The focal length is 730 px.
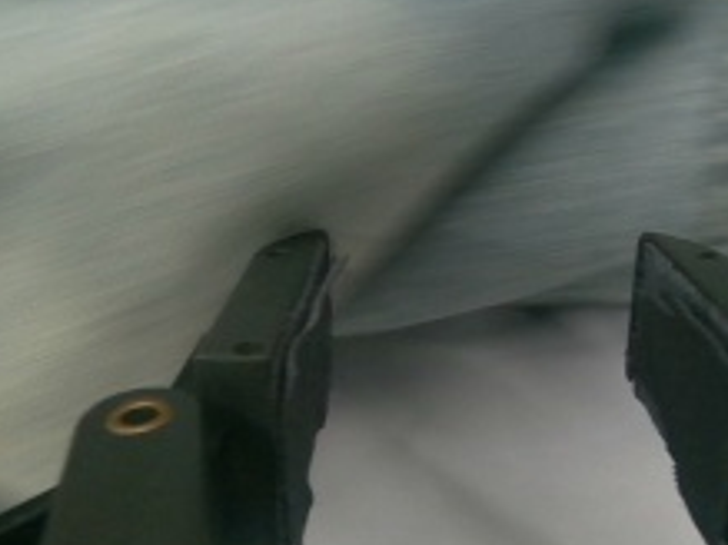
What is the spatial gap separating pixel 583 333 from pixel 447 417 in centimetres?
3.6

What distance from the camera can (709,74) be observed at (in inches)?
5.16

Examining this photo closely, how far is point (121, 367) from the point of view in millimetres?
98

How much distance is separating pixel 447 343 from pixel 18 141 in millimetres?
98

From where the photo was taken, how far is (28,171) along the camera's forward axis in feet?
0.302

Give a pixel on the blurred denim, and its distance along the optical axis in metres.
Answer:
(217, 58), 0.097 metres

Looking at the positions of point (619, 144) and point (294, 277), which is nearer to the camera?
point (294, 277)

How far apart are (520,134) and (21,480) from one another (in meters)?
0.085

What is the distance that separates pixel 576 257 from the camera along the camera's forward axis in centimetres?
12.0

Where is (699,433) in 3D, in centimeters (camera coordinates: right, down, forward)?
(3.8, 1.8, 7.9)

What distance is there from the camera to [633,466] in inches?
5.46

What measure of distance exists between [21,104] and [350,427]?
0.090m

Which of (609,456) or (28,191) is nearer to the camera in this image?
(28,191)

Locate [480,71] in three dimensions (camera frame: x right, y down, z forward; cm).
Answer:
(1.6, -2.7, 9.4)

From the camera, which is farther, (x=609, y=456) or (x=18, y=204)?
(x=609, y=456)

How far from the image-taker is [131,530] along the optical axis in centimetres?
5.5

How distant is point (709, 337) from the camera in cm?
7.6

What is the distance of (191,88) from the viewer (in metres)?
0.090
